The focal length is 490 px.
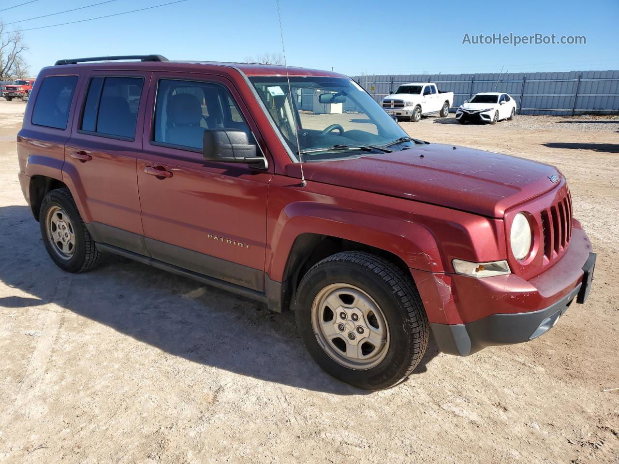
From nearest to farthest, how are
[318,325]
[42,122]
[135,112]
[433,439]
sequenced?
[433,439] < [318,325] < [135,112] < [42,122]

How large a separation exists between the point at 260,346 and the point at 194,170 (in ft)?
4.53

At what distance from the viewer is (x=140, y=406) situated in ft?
9.48

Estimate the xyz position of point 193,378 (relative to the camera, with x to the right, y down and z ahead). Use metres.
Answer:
(-0.76, 0.96, 3.18)

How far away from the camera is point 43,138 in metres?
4.71

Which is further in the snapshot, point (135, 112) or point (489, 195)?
point (135, 112)

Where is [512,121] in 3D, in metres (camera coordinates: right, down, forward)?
(11.07, -6.06, 26.53)

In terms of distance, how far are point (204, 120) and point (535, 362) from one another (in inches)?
116

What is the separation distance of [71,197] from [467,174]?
3.66 metres

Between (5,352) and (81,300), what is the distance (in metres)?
0.89

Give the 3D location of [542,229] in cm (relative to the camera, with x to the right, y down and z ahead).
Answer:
(136, -2, 284)

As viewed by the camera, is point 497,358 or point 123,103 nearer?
point 497,358

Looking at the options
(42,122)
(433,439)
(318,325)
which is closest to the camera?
(433,439)

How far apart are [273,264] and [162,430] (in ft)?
3.94

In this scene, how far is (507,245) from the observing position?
258cm

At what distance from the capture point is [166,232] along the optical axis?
387 cm

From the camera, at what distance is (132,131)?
398cm

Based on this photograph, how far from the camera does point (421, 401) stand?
2.97 meters

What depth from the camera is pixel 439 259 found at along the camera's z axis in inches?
102

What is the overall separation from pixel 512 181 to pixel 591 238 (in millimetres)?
3869

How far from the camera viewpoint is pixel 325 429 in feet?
8.91

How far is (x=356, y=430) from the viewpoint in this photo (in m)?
2.71
